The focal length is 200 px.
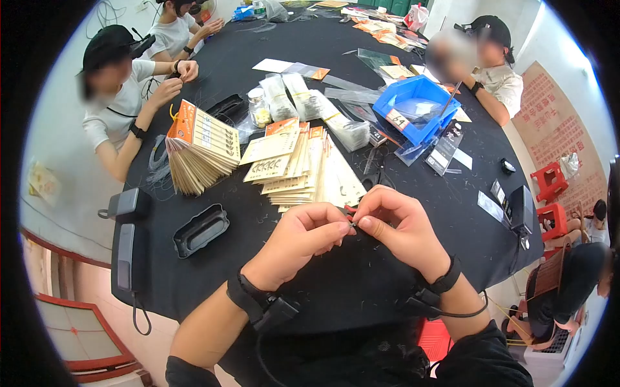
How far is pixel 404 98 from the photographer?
0.398 m

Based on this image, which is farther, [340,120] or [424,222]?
[340,120]

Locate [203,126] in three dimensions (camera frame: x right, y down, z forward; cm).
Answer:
(-18.3, -12.5, 25.1)

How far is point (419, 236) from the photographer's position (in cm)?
20.8

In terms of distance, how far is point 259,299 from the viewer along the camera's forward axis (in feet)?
0.683

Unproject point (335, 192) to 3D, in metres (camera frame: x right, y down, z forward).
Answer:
(0.021, -0.021, 0.306)

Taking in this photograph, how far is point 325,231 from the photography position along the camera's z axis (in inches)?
8.18

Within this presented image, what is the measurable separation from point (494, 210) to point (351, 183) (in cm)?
36.1

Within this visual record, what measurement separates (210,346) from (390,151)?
1.454 feet

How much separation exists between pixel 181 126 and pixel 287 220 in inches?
7.87

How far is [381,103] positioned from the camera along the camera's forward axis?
355 mm

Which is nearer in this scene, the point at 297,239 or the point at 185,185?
the point at 297,239

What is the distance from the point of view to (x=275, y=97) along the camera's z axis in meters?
0.392

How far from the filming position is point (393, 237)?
21.5cm

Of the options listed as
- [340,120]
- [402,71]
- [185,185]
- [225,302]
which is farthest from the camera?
[402,71]

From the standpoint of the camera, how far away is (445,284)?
0.671ft

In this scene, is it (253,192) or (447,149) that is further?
(447,149)

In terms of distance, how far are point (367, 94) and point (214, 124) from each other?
1.170 ft

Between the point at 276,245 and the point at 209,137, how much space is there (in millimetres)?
201

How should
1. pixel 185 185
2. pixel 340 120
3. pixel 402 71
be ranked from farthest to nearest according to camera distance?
pixel 402 71 → pixel 340 120 → pixel 185 185

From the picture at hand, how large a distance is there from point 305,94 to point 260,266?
368 mm

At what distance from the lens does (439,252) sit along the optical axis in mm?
207

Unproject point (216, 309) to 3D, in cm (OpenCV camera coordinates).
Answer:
(-12.7, 12.5, 19.3)
